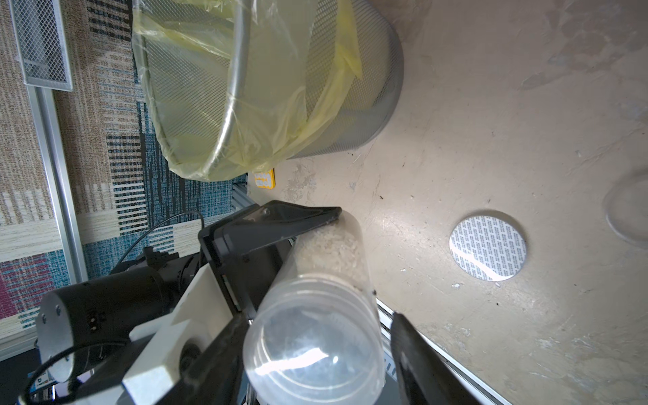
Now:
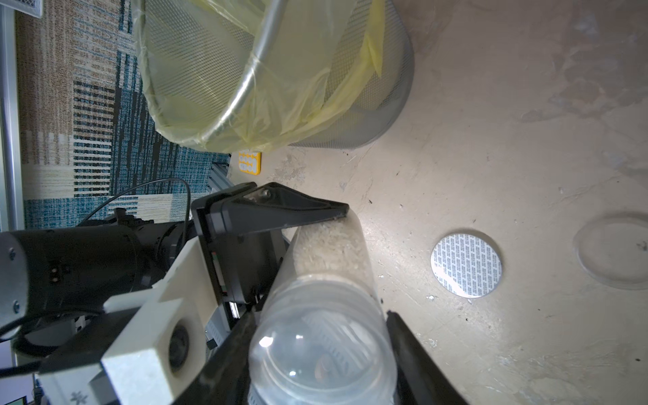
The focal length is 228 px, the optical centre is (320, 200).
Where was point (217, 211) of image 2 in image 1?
[219, 236]
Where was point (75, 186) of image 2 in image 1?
[120, 226]
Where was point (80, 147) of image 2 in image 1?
[119, 192]
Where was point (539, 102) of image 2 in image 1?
[539, 65]
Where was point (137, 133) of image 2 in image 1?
[163, 170]
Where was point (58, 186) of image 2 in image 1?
[106, 228]
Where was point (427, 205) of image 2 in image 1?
[438, 192]
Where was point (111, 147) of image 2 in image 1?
[144, 186]
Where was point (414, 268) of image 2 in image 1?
[434, 257]
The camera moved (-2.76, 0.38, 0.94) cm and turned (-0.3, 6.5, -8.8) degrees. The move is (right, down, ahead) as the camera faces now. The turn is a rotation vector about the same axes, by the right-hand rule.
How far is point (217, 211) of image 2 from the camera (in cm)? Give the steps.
Match in image 1: (219, 236)
Lens distortion: small
Without the rotation = (219, 236) rotated by (0.3, -6.5, 8.8) degrees = (182, 218)
Disparity in x = 182 - 217 = -35 px
Pixels from centre = 182 - 320 = -138 px
Depth = (focal length × move right - pixels from centre × move ahead) / disparity = (228 × (-2.76) - (-138) × 0.94) / (-35) = (-629.28 - (-129.72)) / (-35) = -499.56 / (-35) = 14.3 cm
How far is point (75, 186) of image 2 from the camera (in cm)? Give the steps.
Match in image 1: (120, 226)
Lens distortion: small
Without the rotation = (120, 226) rotated by (0.3, -6.5, 8.8) degrees = (67, 191)
Disparity in x = 67 - 75 = -8 px, too small to triangulate
Estimated depth ≈ 51.9 cm
